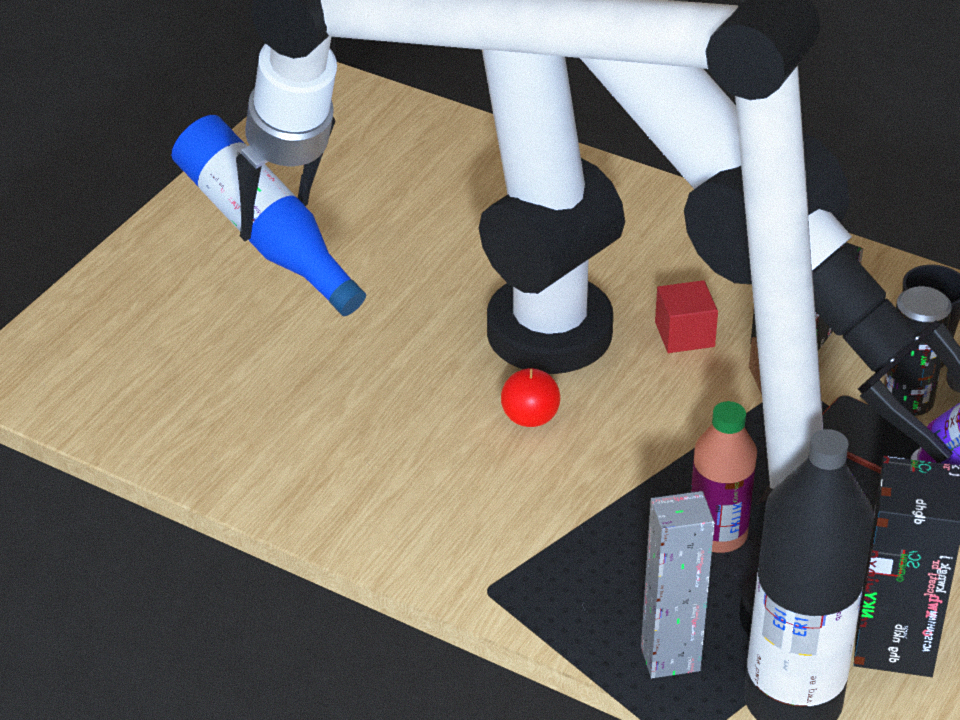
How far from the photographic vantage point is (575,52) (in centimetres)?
167.6

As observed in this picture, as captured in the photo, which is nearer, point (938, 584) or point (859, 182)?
point (938, 584)

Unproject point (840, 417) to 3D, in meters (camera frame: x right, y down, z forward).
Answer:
(0.363, 0.058, 2.194)

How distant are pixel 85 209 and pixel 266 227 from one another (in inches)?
63.06

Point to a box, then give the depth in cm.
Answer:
(676, 583), 187.1 cm

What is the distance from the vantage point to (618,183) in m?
2.506

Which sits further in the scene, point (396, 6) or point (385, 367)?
point (385, 367)

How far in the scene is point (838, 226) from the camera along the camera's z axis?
1.928 meters

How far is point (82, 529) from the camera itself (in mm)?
2985

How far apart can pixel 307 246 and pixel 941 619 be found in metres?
0.655

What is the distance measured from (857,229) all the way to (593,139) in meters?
0.480

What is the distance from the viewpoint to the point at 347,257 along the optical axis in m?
2.406

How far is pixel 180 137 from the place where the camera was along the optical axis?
203.2 centimetres

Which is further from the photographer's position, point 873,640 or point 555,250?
point 555,250

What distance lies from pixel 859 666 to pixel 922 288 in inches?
16.06

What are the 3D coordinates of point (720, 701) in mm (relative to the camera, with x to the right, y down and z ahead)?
(213, 302, 1930)

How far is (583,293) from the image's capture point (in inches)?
88.38

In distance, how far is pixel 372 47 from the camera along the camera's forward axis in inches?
152.67

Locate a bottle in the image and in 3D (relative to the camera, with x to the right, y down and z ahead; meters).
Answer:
(726, 474), at (0.226, 0.105, 1.998)
